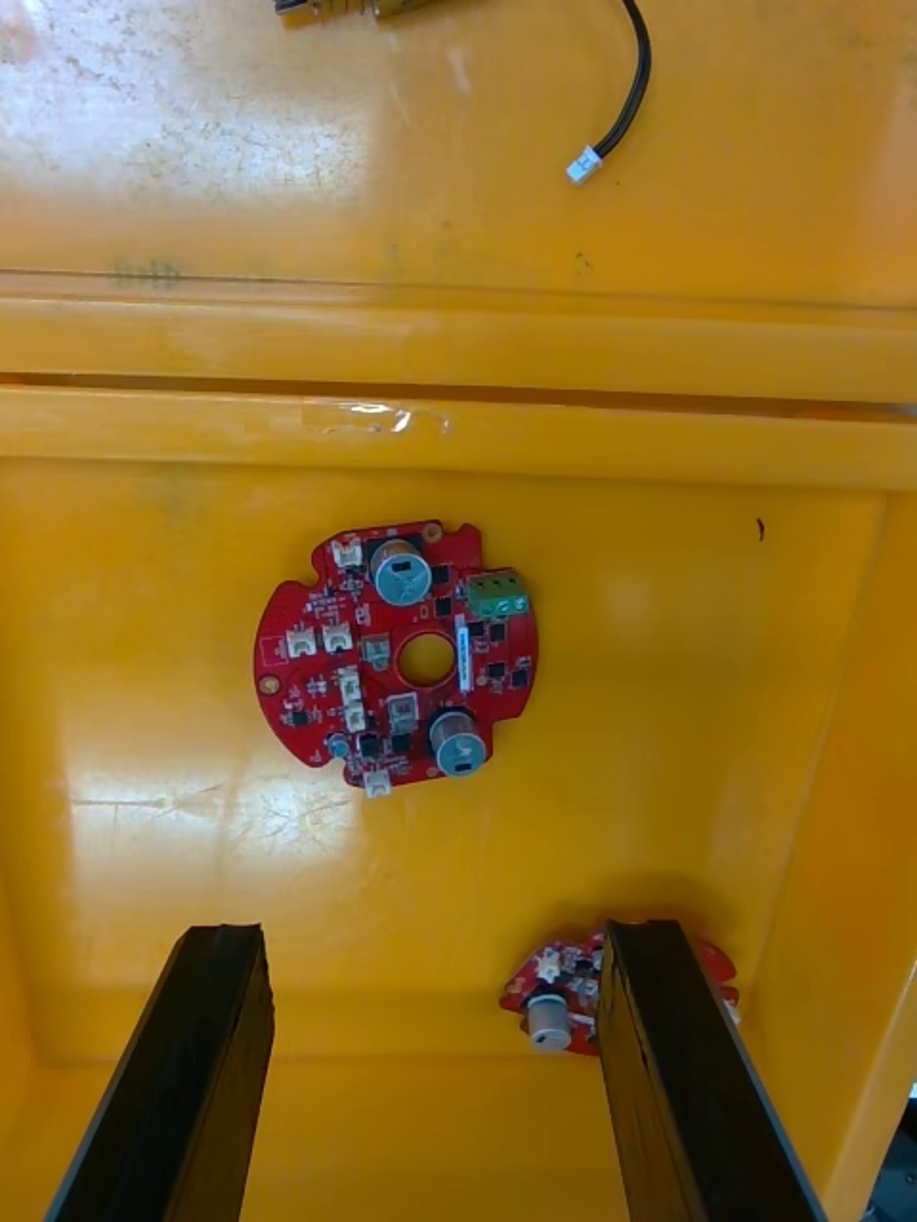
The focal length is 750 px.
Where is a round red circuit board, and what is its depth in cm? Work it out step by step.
Location: (329, 669)
Edge pixels: (257, 691), (534, 620)
Size in the image = sqrt((534 - 257)**2 + (691 - 620)**2) = 286 px
True size ~ 9.1 cm
Depth = focal length * true size / size in the image = 750 * 9.1 / 286 = 23.9 cm
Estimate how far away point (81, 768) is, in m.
0.263
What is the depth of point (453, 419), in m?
0.159
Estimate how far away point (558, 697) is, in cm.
25.9
